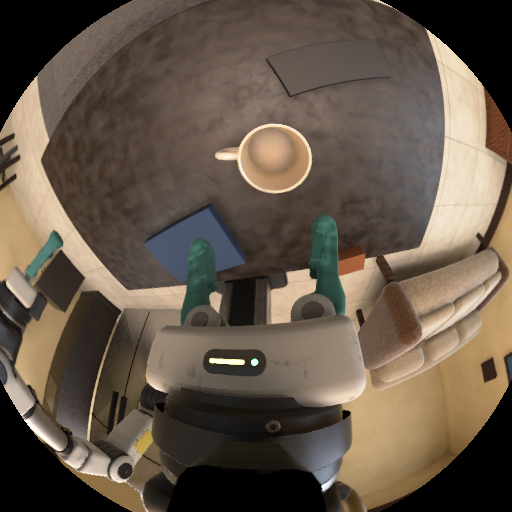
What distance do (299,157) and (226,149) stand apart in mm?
110

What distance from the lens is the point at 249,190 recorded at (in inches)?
12.04

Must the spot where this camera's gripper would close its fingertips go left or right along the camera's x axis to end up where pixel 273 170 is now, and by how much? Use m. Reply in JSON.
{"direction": "right", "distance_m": 0.027}

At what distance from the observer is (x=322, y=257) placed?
0.082 metres

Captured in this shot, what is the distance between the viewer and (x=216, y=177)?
28.8cm

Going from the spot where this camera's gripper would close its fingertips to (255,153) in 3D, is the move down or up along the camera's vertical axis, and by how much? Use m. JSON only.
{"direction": "up", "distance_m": 0.158}

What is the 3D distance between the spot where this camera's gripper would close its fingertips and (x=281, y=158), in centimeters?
20.5

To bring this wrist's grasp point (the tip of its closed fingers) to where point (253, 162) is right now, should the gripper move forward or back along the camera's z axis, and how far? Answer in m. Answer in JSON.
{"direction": "forward", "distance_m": 0.140}

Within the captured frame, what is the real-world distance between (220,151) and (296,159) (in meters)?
0.118

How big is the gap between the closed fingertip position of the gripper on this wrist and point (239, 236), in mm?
264

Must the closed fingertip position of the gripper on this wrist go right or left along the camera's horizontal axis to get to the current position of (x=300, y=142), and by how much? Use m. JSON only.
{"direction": "right", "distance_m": 0.055}

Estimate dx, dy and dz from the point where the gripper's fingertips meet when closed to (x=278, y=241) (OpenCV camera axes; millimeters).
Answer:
(48, -20, 265)

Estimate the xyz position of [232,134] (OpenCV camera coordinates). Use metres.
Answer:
(-0.039, -0.202, 0.233)

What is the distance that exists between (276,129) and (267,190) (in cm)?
12.0

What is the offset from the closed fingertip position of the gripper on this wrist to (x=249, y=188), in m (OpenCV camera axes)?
(-0.015, -0.113, 0.181)

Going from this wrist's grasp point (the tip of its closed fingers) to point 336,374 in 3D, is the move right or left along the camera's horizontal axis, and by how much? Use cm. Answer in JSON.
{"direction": "right", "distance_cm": 1.7}

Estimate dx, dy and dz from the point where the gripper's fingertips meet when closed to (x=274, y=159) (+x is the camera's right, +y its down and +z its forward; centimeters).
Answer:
(2.8, -15.0, 13.5)

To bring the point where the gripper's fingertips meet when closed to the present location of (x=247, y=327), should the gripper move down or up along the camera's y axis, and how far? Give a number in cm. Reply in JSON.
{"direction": "down", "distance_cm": 3.6}

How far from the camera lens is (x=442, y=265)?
105.9 centimetres

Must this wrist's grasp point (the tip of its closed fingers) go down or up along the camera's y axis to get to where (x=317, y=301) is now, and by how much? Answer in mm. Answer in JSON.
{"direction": "down", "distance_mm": 32}
